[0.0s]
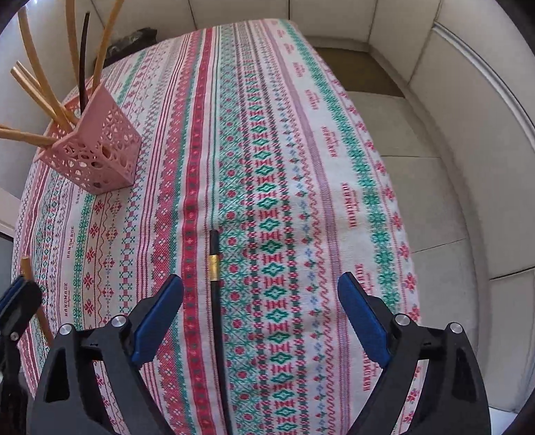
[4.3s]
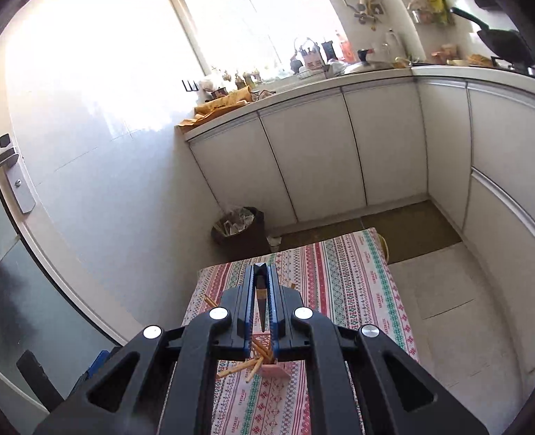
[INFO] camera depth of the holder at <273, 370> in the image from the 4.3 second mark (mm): 324
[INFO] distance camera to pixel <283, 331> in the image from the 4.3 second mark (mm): 73
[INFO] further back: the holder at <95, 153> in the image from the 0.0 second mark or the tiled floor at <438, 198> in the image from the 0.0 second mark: tiled floor
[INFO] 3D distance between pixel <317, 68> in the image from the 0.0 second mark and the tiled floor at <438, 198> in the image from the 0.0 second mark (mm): 550
